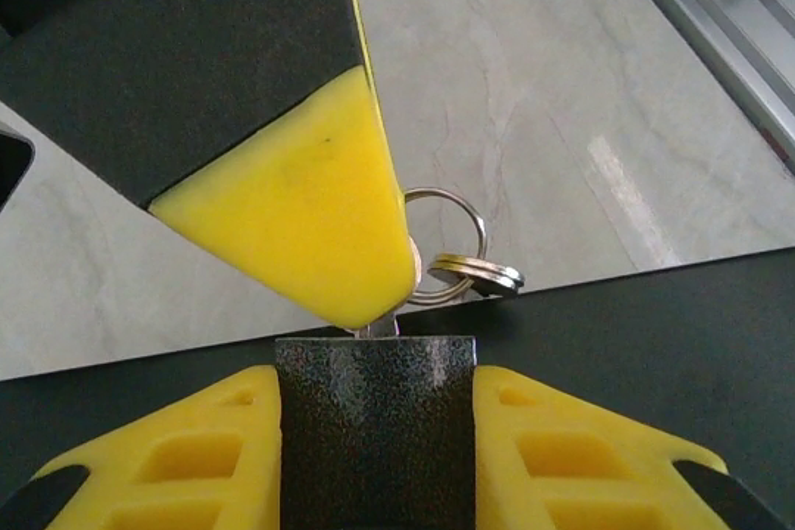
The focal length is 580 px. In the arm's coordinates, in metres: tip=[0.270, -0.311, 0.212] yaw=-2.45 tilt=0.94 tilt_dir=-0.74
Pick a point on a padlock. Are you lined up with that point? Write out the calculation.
Padlock: at (374, 454)
Spot straight below the gripper: (379, 401)
Gap right in the image ≈ 0.001 m
Gap up in the image ≈ -0.008 m
Image right, in the arm's axes = (cos(yaw), sin(yaw)) = (cos(-2.45), sin(-2.45)) = (-0.770, -0.638)
Image up, in the arm's axes = (-sin(yaw), cos(yaw)) = (0.638, -0.770)
Move = gap right × image right + gap up × image up = 0.001 × (-0.770, -0.638) + (-0.008) × (0.638, -0.770) = (-0.006, 0.006) m
Goal = tip + move = (0.270, -0.311) + (-0.006, 0.006) = (0.264, -0.305) m
Distance to move = √((-0.006)² + 0.006²) = 0.008 m
Lined up (within 0.02 m)? 0.008 < 0.02, so yes
